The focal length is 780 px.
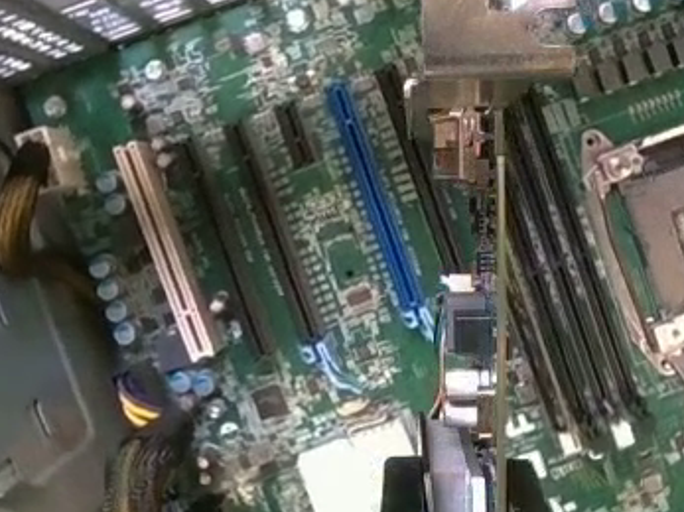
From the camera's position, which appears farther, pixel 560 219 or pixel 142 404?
pixel 560 219

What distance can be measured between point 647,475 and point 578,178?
123 millimetres

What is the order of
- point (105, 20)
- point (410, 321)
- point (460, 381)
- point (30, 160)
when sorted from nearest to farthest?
point (460, 381) → point (30, 160) → point (105, 20) → point (410, 321)

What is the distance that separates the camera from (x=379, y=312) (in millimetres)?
306

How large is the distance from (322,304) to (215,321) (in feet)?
0.138

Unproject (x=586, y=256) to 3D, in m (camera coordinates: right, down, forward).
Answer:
(0.095, 0.000, 0.294)

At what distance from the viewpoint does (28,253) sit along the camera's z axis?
0.835 ft

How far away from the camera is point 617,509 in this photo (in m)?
0.305

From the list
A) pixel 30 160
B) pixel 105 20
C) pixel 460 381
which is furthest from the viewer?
pixel 105 20

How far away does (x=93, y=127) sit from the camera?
0.308 meters

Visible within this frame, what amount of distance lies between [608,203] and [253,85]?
0.477 feet

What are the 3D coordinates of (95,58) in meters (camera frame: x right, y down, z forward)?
(-0.095, -0.077, 0.307)

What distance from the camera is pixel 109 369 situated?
313 millimetres

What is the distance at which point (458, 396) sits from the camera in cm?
14.5

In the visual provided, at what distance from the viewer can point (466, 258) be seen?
0.300 m

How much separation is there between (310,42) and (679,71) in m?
0.144

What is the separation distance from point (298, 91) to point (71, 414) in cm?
14.4

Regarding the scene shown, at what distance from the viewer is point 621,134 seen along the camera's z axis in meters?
0.295

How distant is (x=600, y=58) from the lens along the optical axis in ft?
0.960

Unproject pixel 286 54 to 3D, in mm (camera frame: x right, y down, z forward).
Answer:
(-21, -78, 301)

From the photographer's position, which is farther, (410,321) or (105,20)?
(410,321)

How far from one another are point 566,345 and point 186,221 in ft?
0.511

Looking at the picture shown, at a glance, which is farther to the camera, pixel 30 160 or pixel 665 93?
pixel 665 93
